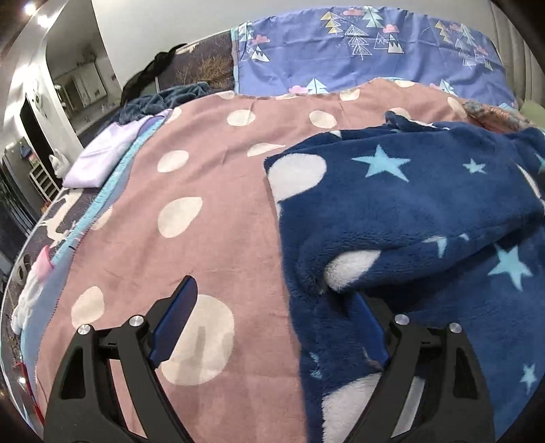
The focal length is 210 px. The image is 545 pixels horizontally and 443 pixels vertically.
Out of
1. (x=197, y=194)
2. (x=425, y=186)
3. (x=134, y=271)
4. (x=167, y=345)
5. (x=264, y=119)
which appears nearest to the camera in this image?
(x=167, y=345)

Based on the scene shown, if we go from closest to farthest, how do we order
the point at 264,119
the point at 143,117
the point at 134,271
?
the point at 134,271 < the point at 264,119 < the point at 143,117

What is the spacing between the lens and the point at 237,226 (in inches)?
8.22

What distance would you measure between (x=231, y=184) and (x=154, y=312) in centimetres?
21.9

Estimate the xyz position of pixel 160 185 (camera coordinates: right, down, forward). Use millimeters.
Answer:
(-195, -65, 336)

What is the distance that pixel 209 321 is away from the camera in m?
0.14

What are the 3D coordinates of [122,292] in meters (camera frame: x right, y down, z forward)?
(-0.170, 0.082, 0.189)

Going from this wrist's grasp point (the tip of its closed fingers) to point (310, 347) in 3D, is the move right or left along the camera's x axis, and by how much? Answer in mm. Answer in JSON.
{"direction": "right", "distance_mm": 24}

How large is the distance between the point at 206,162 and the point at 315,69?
0.68 m

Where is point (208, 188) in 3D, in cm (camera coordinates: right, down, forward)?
(-8.8, -4.7, 29.0)

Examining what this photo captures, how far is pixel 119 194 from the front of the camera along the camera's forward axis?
1.088ft

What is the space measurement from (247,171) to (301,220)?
6.69 inches

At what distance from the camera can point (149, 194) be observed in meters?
0.32

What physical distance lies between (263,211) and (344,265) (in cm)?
11.9

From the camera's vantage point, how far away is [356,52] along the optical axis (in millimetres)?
604

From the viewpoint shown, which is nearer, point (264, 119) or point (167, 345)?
point (167, 345)

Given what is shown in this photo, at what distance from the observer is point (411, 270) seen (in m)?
0.09

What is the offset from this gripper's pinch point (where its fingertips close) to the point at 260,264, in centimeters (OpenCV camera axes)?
(-0.7, 0.0, 3.7)

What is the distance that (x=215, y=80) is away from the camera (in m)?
0.79

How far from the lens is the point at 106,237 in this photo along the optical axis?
26.3 centimetres

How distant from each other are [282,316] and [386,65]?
970 millimetres

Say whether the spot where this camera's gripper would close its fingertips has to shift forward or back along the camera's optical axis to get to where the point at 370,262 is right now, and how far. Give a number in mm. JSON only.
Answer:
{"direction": "back", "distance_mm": 28}

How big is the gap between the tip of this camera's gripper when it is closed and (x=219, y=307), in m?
0.05

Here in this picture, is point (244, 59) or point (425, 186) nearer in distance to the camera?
point (425, 186)

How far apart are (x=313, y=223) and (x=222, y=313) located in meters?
0.09

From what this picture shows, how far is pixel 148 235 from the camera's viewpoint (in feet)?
0.82
